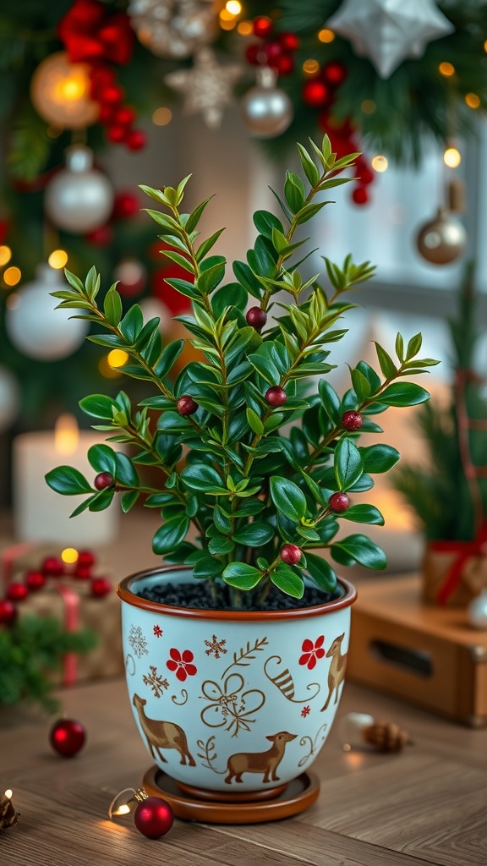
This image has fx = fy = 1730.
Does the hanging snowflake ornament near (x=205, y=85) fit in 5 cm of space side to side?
No
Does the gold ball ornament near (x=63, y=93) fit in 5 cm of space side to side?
No
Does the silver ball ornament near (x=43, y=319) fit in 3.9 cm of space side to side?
No
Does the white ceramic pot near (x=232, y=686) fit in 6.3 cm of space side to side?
No
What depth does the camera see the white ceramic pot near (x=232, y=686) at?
Roughly 1.071 m.
